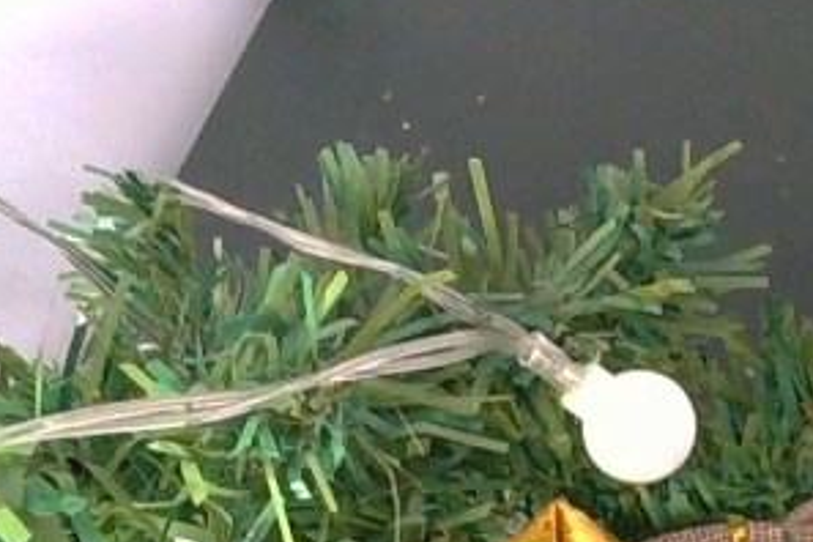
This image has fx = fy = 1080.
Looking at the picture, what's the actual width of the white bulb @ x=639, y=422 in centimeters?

1.4 cm

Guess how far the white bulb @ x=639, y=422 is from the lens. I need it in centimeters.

14.3 cm

